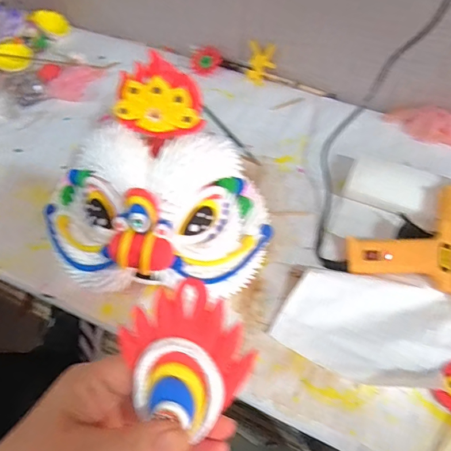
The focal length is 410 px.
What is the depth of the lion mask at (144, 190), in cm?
39.9
